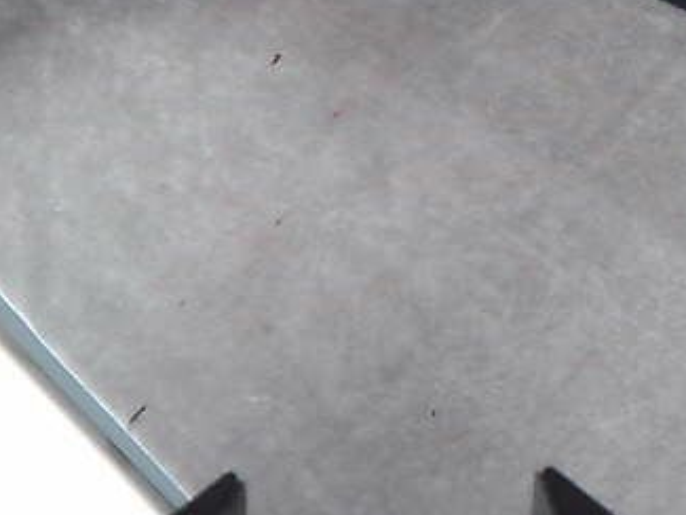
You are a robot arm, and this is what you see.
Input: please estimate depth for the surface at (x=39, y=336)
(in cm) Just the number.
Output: 40.0
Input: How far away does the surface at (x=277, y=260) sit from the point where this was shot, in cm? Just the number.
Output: 36.9
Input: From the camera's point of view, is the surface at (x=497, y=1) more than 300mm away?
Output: yes
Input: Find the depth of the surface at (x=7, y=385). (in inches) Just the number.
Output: 15.6
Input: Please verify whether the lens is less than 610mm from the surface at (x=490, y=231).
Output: yes
